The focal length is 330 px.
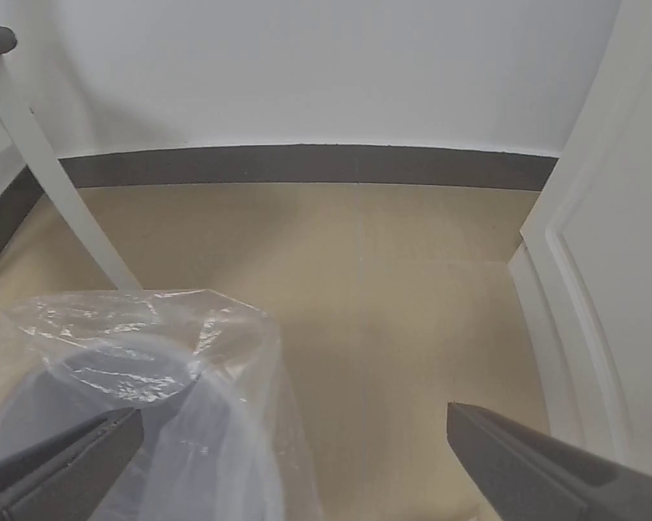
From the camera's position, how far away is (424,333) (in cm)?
48.2

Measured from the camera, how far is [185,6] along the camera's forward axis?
40.2cm

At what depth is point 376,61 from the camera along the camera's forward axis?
486 mm

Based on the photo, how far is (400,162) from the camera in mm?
634

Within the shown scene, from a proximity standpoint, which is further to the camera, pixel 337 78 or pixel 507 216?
pixel 507 216

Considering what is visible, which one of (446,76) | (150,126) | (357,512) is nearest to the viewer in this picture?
(357,512)

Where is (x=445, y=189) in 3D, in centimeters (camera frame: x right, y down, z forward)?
(25.0, -14.5, 66.9)

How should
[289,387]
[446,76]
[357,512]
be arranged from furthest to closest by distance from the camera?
[446,76] > [289,387] > [357,512]

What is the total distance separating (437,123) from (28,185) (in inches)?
37.19

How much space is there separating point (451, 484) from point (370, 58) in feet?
2.02

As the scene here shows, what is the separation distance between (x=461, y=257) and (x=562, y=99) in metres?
0.35

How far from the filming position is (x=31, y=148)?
8.12 inches

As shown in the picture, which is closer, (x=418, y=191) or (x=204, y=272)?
(x=204, y=272)

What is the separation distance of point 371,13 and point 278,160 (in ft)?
1.05

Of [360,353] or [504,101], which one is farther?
[504,101]

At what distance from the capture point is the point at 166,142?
60.4cm

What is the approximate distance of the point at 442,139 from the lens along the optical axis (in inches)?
23.35

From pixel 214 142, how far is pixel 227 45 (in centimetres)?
19.7

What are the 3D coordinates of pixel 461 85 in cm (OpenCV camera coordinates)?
(23.8, -29.5, 50.8)

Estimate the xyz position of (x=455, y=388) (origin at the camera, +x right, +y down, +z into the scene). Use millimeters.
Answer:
(179, 174, 430)

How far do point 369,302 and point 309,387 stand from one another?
0.16 metres

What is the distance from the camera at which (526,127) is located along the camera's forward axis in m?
0.56

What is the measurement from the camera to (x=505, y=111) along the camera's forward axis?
0.54 metres
